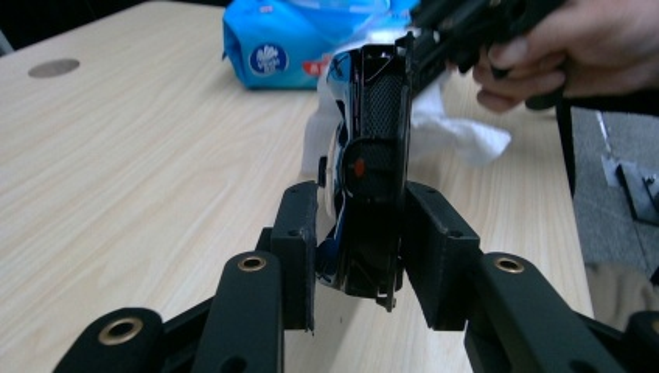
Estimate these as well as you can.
Need depth of the black toy car @ (372, 167) from the camera.
A. 0.045 metres
B. 0.012 metres
C. 0.024 metres
D. 0.085 metres
=> D
Is the spot at (33, 193) nearer the camera than the spot at (603, 58) is?
A. Yes
B. No
=> B
How far off is the spot at (319, 336) from whoever took this picture?
A. 0.490 metres
B. 0.164 metres
C. 0.095 metres
D. 0.283 metres
=> B
does the camera sit more than 0.1 metres from the spot at (140, 177)
A. Yes
B. No
=> A
Is the spot at (212, 157) out past 0.1 metres from the camera?
A. No
B. Yes
=> B
Estimate the distance between the camera and the spot at (128, 199).
A. 0.425 metres
B. 1.454 metres
C. 0.229 metres
D. 0.786 metres
=> C
